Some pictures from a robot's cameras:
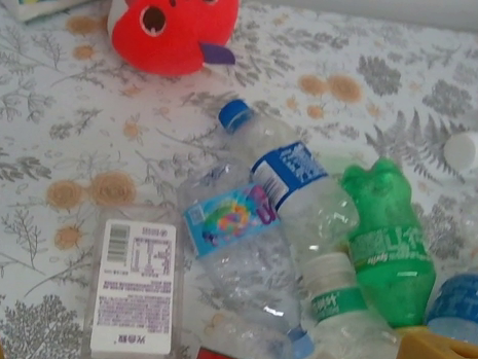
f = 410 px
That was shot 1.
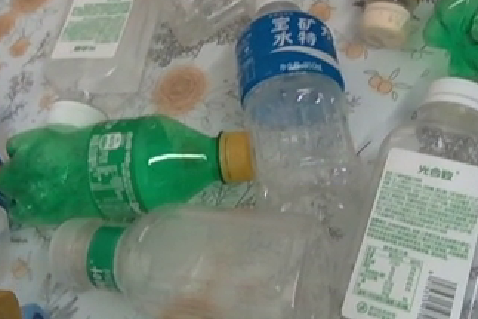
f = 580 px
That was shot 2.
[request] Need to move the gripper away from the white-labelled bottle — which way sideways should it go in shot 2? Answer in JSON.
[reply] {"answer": "left"}
